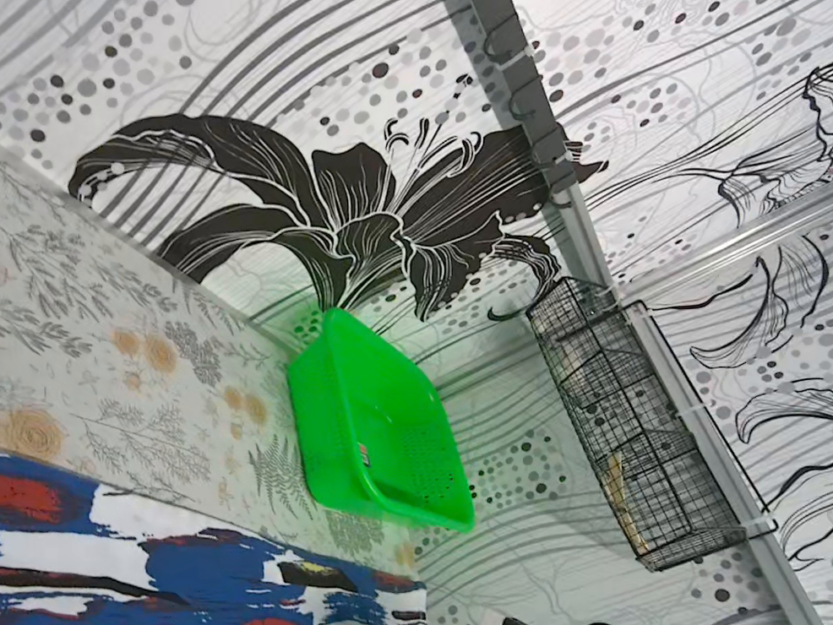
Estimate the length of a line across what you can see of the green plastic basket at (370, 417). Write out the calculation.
True span ~ 27.5 cm
Edge pixels: (339, 310), (398, 522)
Span in pixels = sqrt((398 - 339)**2 + (522 - 310)**2) = 220 px
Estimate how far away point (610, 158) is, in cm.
70.6
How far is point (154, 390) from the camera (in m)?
0.551
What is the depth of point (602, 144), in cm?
68.4
